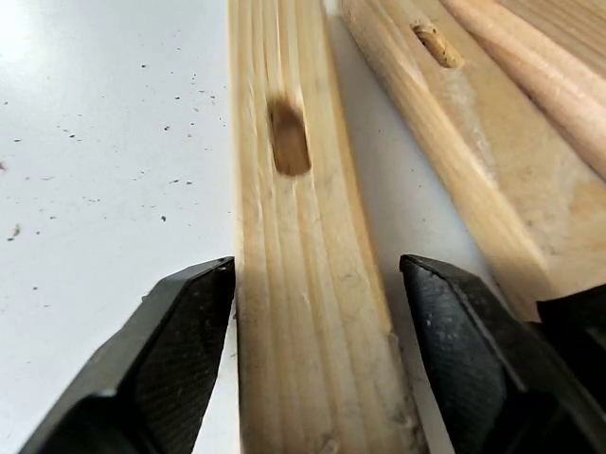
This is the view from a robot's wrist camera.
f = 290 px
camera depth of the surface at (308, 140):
0.102 m
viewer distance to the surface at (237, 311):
0.082 m
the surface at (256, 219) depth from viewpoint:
0.091 m
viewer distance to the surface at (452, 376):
0.067 m
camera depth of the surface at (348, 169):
0.099 m
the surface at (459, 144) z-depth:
0.098 m
